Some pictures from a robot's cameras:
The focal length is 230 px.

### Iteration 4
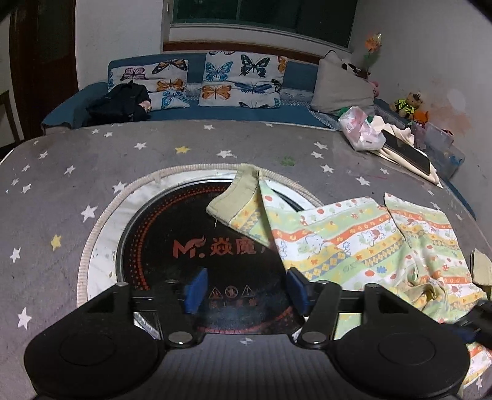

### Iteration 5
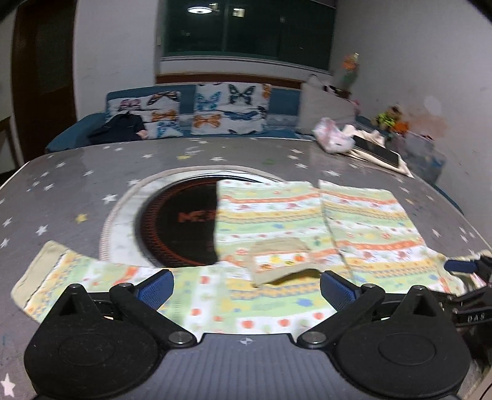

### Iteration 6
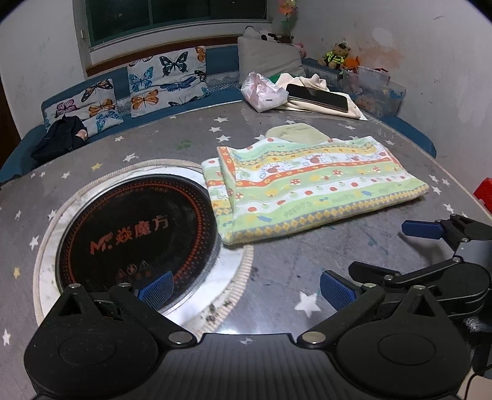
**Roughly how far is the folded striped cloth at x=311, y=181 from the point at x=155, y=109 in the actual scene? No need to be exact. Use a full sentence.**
The distance from the folded striped cloth at x=311, y=181 to the point at x=155, y=109 is 155 cm.

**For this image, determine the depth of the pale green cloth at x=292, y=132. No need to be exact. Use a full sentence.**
As far as I can tell, the pale green cloth at x=292, y=132 is 39 cm from the camera.

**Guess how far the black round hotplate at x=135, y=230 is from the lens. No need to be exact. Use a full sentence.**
The black round hotplate at x=135, y=230 is at a depth of 26 cm.

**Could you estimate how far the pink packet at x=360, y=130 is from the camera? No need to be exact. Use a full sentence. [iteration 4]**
The pink packet at x=360, y=130 appears at a camera distance of 45 cm.

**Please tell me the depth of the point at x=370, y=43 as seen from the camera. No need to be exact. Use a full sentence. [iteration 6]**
From the lens, the point at x=370, y=43 is about 120 cm away.

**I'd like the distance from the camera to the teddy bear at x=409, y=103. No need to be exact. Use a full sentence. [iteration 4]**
The camera sees the teddy bear at x=409, y=103 at a depth of 141 cm.

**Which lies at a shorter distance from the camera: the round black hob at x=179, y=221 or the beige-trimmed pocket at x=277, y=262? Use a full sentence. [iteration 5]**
Of the two, the round black hob at x=179, y=221 and the beige-trimmed pocket at x=277, y=262, the one nearest the camera is the beige-trimmed pocket.

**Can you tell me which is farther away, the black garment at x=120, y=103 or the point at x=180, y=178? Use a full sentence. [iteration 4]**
Between the black garment at x=120, y=103 and the point at x=180, y=178, the one lying at greater depth is the black garment at x=120, y=103.

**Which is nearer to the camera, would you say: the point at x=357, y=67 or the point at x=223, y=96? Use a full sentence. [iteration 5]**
The point at x=357, y=67 and the point at x=223, y=96 differ in depth, and the closer of them is the point at x=223, y=96.

